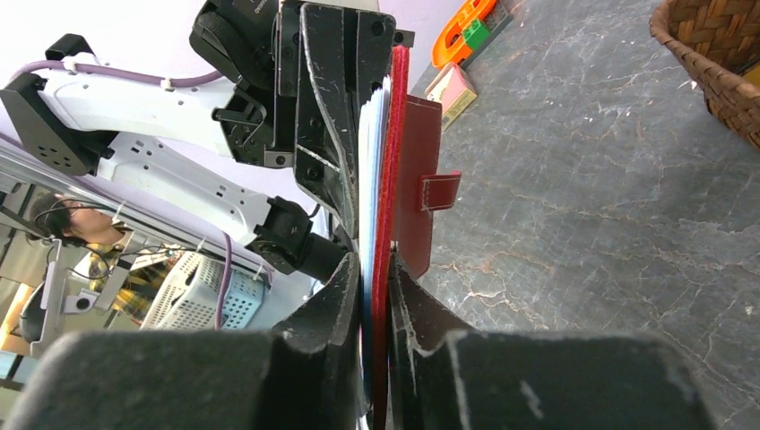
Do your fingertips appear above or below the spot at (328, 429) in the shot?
Above.
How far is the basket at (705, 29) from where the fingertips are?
232 mm.
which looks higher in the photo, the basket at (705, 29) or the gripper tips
The basket at (705, 29).
